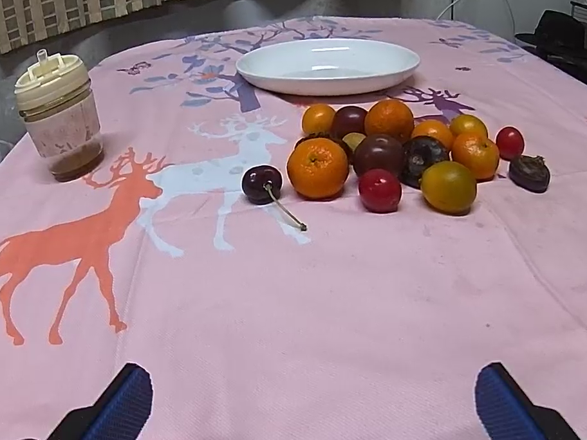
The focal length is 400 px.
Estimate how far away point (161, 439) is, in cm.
15.4
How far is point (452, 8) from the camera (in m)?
1.136
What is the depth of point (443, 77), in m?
0.506
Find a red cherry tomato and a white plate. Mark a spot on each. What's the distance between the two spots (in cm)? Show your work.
Red cherry tomato: pixel (376, 187), depth ≈ 26.2 cm
White plate: pixel (323, 65), depth ≈ 54.6 cm
Difference across the image ≈ 24.4 cm
Depth difference = 54.6 - 26.2 = 28.4 cm
Total distance = sqrt(difference across the image^2 + depth difference^2) = sqrt(24.4^2 + 28.4^2) = 37.4 cm
